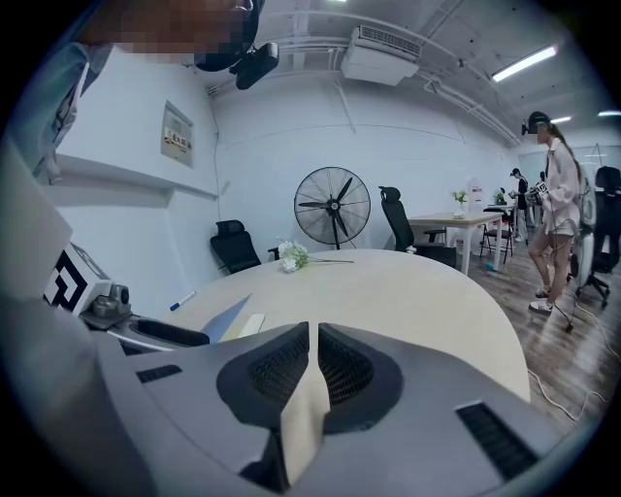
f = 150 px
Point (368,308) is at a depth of 28.7 cm.
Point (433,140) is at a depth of 180.9 cm.
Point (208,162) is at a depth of 129.8 cm.
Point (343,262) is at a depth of 61.9 cm.
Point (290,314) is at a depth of 31.4 cm.
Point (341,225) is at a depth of 152.5 cm.
